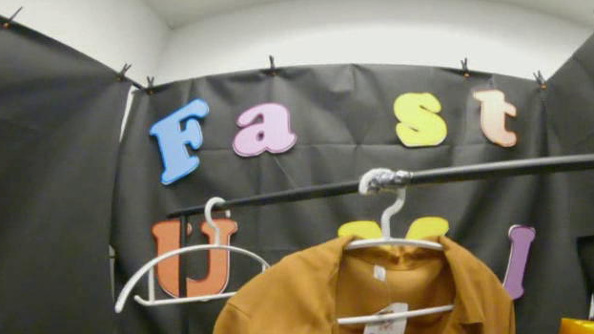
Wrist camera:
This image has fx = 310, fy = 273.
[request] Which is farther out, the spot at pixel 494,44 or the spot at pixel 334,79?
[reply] the spot at pixel 494,44
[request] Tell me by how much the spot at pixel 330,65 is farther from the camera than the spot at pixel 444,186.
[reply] 9.7 inches
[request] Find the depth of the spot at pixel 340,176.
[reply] 35.3 inches
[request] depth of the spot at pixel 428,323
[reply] 11.5 inches
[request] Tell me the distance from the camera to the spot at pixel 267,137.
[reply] 38.8 inches
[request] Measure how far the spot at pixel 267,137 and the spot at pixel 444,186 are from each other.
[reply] 22.9 inches
